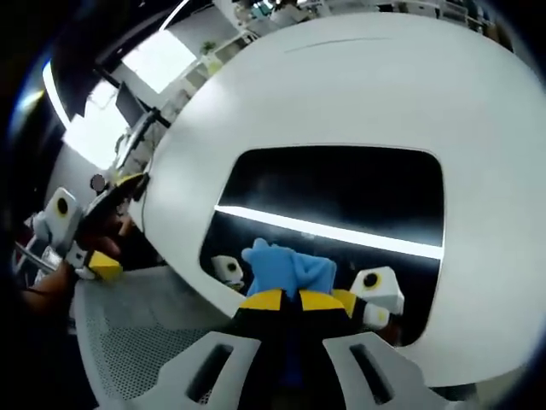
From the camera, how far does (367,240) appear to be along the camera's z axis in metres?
0.119

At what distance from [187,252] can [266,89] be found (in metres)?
0.315

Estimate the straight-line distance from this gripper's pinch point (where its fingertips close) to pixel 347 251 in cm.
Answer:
4.4

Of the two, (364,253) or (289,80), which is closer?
(364,253)

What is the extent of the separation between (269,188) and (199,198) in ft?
0.407

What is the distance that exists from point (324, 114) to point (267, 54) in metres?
0.482

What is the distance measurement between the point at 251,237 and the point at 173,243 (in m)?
0.157

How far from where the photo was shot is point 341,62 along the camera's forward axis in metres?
0.231

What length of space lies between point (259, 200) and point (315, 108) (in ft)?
0.464

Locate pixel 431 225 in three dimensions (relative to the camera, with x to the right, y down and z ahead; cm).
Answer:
(10.8, 1.2, 9.8)

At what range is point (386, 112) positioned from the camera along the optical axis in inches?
6.09

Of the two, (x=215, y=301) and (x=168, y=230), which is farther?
(x=168, y=230)

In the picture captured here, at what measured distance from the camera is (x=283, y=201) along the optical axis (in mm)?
166

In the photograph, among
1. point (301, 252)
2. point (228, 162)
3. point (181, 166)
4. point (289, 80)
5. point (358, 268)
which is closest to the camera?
point (358, 268)

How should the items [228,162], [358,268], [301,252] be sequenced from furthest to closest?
[228,162], [301,252], [358,268]

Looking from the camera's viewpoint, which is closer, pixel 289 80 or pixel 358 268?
pixel 358 268

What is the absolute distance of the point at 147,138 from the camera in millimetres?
899

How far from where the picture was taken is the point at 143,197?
0.406m

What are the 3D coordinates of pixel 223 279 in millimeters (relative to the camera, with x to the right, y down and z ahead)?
(-59, 71, 164)

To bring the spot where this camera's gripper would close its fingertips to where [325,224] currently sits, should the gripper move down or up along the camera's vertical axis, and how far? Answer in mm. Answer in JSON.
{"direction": "up", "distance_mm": 44}

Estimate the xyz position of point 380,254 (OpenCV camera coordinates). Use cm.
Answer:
(6.9, 3.1, 11.0)

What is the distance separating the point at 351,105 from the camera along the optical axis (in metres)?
0.180

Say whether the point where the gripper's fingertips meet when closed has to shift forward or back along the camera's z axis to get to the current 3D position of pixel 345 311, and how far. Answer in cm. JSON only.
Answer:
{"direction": "back", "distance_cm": 5.1}

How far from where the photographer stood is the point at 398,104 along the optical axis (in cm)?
15.0

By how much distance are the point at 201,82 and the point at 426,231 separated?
5211mm

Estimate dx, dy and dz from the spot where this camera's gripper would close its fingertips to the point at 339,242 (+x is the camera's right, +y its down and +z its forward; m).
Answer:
(0.031, -0.031, 0.001)

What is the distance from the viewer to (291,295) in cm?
10.3
